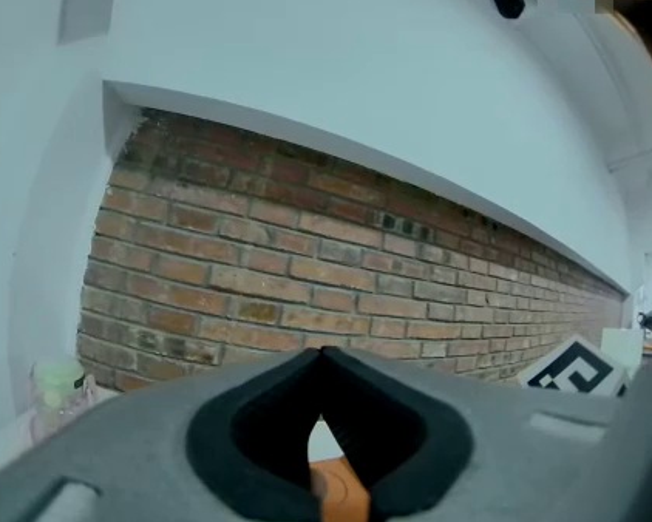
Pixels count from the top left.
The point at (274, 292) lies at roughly 54cm from the camera.
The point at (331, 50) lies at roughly 44cm from the camera.
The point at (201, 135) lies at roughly 49cm from the camera.
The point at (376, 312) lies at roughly 63cm from the camera.
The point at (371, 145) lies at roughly 47cm from the camera.
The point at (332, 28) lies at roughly 44cm from the camera.
